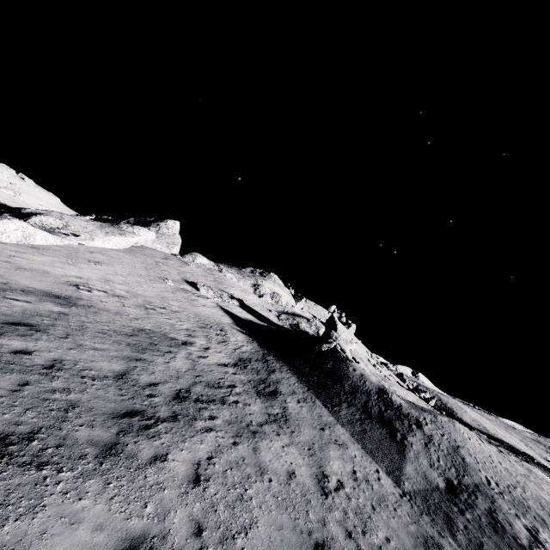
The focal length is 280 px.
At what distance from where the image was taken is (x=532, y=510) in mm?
12234

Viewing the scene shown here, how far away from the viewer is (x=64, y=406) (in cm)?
705

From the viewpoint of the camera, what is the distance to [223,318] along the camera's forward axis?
25.4m

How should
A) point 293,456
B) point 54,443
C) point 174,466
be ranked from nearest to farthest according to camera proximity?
point 54,443
point 174,466
point 293,456

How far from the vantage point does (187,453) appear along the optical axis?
24.1 feet

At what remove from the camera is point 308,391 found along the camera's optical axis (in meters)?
16.5

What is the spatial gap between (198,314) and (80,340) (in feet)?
39.3

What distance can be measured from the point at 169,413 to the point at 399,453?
10505 millimetres

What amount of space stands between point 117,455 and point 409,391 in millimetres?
33115

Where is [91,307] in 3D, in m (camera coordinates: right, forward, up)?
(-9.76, 14.62, -1.71)

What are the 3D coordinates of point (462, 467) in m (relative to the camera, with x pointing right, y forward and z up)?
(9.11, 13.34, -9.36)

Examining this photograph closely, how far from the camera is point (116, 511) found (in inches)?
194

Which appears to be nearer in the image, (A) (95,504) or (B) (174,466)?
(A) (95,504)

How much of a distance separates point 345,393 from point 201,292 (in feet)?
58.7

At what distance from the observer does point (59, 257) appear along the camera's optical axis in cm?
1909

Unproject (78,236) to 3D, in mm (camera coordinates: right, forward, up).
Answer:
(-17985, 25188, 3503)

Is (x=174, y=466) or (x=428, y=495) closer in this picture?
(x=174, y=466)

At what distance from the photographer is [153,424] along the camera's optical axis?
7.98 meters

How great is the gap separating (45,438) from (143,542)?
308 centimetres

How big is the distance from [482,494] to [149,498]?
14.0 metres

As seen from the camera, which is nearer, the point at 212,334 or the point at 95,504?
the point at 95,504

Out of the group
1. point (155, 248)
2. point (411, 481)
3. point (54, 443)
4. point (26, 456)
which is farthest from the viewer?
point (155, 248)

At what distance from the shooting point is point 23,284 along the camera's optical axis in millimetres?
13320
